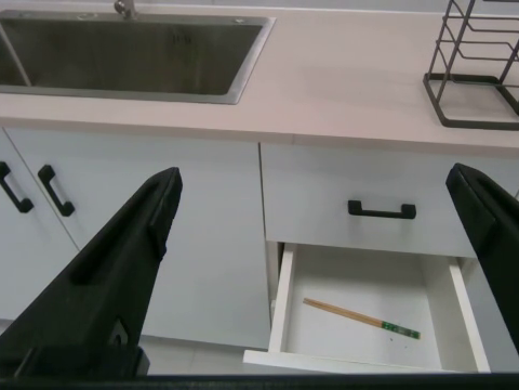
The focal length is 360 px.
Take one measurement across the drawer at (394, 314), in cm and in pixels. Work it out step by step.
Actual span: about 31.8 cm
Edge pixels: (276, 305), (475, 321)
Span in pixels = sqrt((475 - 276)^2 + (321 - 305)^2) = 200 px
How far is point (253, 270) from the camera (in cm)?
66.9
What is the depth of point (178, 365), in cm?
92.9
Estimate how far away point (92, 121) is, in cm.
46.8
